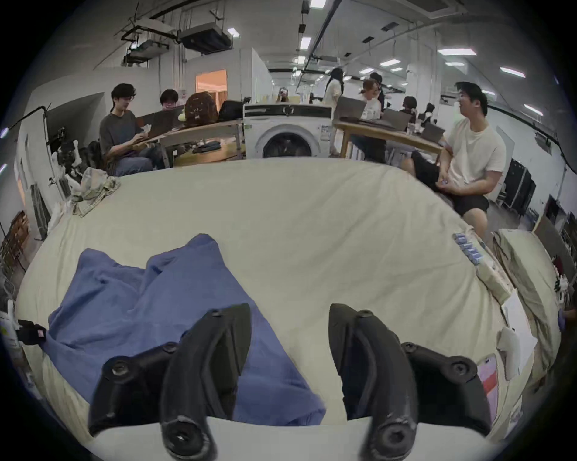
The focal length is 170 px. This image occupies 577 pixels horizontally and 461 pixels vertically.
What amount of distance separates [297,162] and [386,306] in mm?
657

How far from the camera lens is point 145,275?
226 mm

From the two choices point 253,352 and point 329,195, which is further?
point 329,195

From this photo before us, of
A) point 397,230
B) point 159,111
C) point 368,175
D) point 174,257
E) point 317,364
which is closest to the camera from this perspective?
point 317,364

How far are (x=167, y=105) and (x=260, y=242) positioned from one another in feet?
6.55

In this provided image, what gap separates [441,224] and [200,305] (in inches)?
24.66

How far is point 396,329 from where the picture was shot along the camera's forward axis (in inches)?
7.37

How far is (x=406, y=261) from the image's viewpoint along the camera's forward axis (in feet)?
0.93

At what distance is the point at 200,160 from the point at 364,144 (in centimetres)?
172.7

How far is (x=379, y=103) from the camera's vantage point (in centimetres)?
148.7

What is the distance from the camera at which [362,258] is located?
0.29m

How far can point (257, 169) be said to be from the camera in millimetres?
645

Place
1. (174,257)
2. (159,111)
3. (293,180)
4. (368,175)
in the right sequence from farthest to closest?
(159,111) → (368,175) → (293,180) → (174,257)

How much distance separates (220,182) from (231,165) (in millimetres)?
200

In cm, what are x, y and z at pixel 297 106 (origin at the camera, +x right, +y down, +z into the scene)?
(5.3, -78.3, 90.5)

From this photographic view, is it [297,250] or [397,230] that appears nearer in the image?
[297,250]

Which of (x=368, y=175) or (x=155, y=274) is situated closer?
(x=155, y=274)

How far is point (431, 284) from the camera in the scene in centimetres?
23.9

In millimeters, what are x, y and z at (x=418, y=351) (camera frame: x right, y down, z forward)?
(64, 60, 55)

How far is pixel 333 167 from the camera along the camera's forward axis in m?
0.68

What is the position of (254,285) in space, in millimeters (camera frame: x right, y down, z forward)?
(-52, 83, 251)

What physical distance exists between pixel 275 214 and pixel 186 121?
3.739ft

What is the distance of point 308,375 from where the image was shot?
154mm
